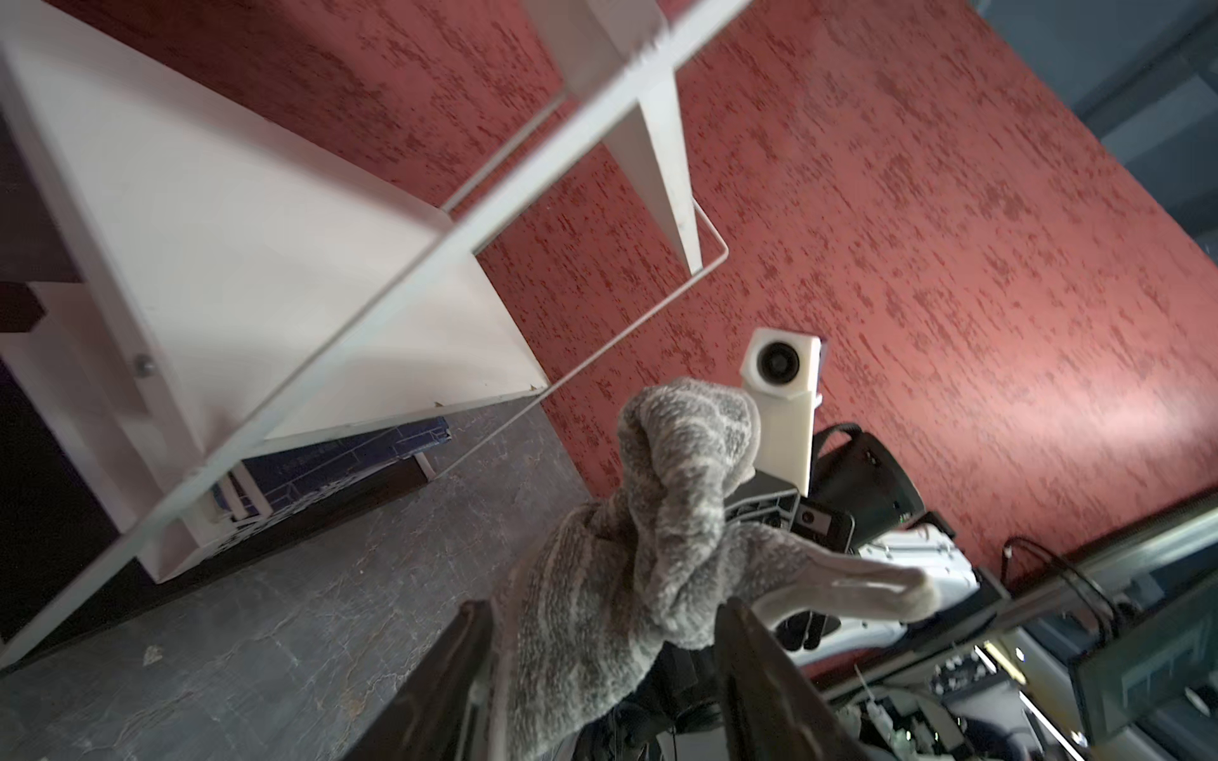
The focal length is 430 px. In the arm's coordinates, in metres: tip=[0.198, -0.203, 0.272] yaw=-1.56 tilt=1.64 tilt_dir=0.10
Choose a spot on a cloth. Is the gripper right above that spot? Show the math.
Cloth: pixel (658, 514)
Where the gripper would land: below the picture
Gap right in the picture ≈ 0.013 m
Gap up in the picture ≈ 0.040 m
Picture right, in the arm's axes = (cos(yaw), sin(yaw)) = (cos(-1.56), sin(-1.56)) = (0.011, -1.000)
Picture up, in the arm's axes = (-sin(yaw), cos(yaw)) = (1.000, 0.011)
Move = gap right × picture right + gap up × picture up = 0.013 × (0.011, -1.000) + 0.040 × (1.000, 0.011) = (0.040, -0.013) m
New position = tip + move = (0.198, -0.203) + (0.040, -0.013) = (0.238, -0.216) m
Distance to move = √(0.040² + (-0.013)²) = 0.042 m
Lined up (within 0.02 m)? 0.042 ≥ 0.02, so no
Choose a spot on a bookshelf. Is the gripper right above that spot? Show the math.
Bookshelf: pixel (264, 251)
Where the gripper would land: below the picture
Gap right in the picture ≈ -0.146 m
Gap up in the picture ≈ 0.134 m
Picture right, in the arm's axes = (cos(yaw), sin(yaw)) = (cos(-1.56), sin(-1.56)) = (0.011, -1.000)
Picture up, in the arm's axes = (-sin(yaw), cos(yaw)) = (1.000, 0.011)
Move = gap right × picture right + gap up × picture up = -0.146 × (0.011, -1.000) + 0.134 × (1.000, 0.011) = (0.132, 0.147) m
New position = tip + move = (0.198, -0.203) + (0.132, 0.147) = (0.330, -0.056) m
Distance to move = √(0.132² + 0.147²) = 0.198 m
Lined up (within 0.02 m)? 0.198 ≥ 0.02, so no
